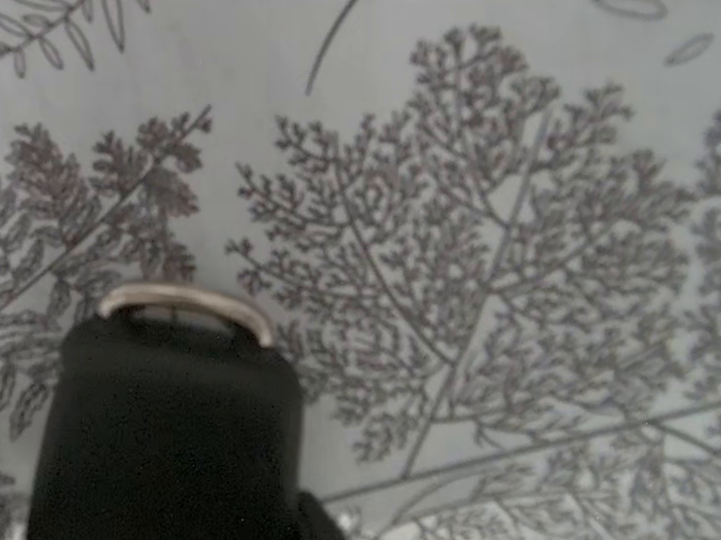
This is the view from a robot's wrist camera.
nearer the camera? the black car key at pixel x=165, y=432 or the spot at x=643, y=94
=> the black car key at pixel x=165, y=432
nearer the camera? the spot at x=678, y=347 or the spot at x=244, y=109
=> the spot at x=244, y=109
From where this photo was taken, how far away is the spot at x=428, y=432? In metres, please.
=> 0.106 m
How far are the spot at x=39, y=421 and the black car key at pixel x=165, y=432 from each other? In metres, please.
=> 0.026 m
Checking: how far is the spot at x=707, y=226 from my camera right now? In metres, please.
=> 0.108 m
